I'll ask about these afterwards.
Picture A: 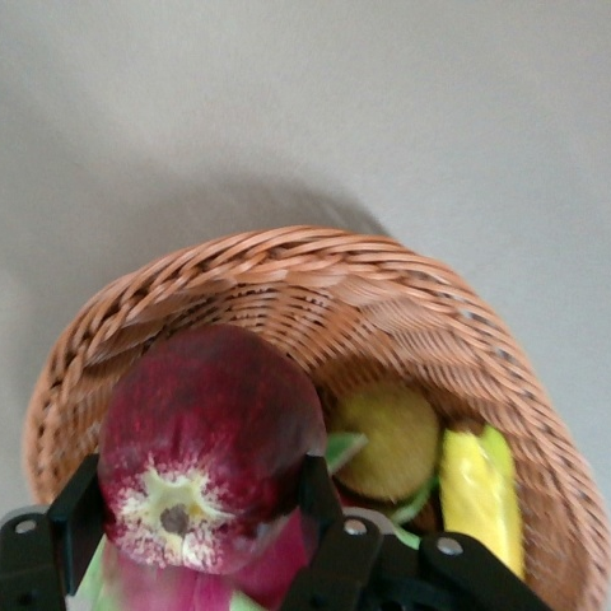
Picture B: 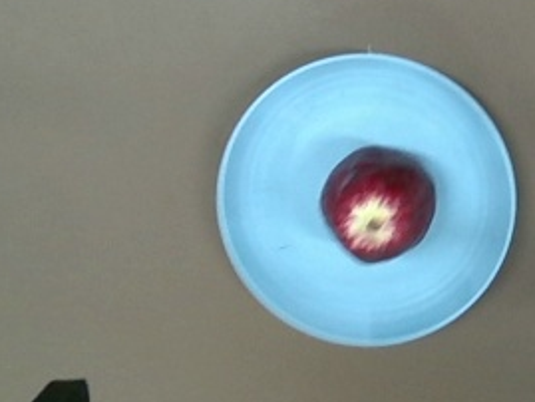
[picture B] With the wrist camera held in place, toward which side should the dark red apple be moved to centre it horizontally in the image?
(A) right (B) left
B
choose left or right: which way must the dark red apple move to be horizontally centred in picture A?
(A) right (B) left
A
